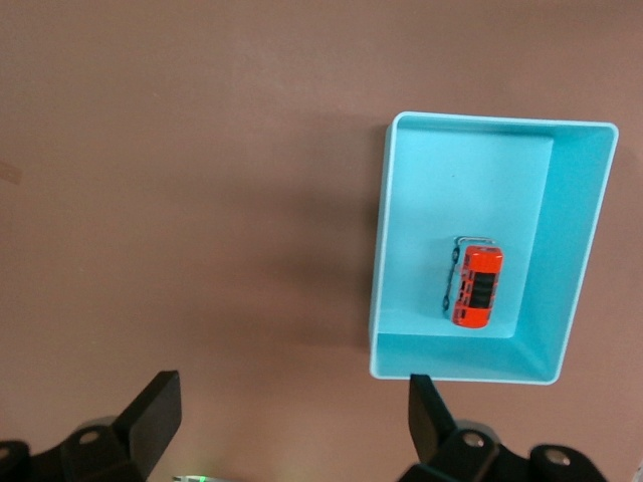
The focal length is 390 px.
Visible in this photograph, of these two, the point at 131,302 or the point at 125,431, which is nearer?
the point at 125,431

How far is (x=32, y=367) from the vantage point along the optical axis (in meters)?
0.600

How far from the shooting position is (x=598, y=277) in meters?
0.561

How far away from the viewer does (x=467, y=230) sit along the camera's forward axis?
0.540 meters

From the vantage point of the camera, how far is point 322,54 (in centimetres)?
48.1

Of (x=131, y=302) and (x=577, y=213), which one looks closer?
(x=577, y=213)

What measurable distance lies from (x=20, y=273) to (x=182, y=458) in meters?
0.387

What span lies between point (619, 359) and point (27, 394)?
932mm

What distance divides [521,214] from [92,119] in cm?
58.7

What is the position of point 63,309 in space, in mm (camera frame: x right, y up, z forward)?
(-387, -100, 574)

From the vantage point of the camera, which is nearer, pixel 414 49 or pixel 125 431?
pixel 125 431

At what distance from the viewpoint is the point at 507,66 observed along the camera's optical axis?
1.589 ft

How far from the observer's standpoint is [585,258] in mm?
442

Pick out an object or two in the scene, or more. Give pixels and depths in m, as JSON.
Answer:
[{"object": "bus", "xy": [476, 286], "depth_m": 0.504}, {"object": "blue box", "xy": [379, 251], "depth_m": 0.473}]

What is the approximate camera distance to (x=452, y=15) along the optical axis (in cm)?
46.9

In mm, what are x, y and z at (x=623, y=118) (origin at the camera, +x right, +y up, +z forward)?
(390, 161, 501)

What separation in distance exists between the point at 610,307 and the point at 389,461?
0.424 metres

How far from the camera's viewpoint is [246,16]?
18.45 inches
